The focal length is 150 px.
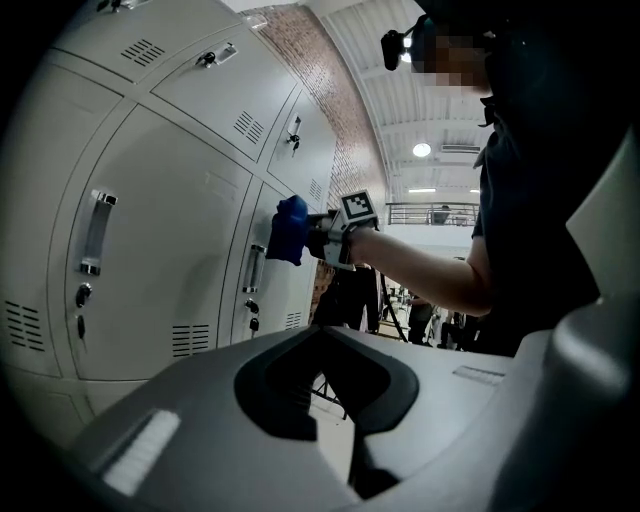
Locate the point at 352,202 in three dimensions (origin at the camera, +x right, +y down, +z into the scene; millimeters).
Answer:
(63, -101, 280)

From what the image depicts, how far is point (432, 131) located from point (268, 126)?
480.8cm

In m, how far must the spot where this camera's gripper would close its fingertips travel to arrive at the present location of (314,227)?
0.230

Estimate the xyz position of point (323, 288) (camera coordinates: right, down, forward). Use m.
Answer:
(0.033, 0.330, 1.451)

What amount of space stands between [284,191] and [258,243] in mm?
160

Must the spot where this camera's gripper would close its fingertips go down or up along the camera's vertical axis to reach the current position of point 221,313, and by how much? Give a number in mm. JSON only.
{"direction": "down", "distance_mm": 61}

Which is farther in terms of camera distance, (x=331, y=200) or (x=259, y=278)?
(x=331, y=200)

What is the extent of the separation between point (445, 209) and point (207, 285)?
17.253ft

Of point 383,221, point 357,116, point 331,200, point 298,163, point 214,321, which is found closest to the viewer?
point 214,321

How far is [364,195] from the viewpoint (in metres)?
0.280

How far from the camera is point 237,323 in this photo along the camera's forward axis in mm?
282

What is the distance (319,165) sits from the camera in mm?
514

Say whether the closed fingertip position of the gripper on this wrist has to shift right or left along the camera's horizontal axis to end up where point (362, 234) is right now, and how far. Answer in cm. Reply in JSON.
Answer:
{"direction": "right", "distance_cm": 7.2}

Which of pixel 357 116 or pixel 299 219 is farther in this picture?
pixel 357 116

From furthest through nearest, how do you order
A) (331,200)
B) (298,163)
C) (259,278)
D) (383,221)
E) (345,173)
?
(383,221), (345,173), (331,200), (298,163), (259,278)

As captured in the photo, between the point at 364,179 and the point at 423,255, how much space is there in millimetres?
2627

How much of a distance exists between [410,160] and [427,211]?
163.0cm

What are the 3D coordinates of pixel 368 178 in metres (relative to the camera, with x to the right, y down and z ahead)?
(0.928, -1.468, 2.647)

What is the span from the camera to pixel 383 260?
27.3cm

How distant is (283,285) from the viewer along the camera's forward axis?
40.2 cm

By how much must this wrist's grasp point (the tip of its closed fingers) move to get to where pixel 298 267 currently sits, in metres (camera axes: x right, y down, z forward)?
(-0.073, -0.015, 0.342)

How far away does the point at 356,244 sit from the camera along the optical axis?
0.928ft

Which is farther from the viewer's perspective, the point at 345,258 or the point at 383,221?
the point at 383,221

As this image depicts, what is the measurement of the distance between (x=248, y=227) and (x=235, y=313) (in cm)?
18.3

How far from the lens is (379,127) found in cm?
294.2

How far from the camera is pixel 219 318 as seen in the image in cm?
24.8

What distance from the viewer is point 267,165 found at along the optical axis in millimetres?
321
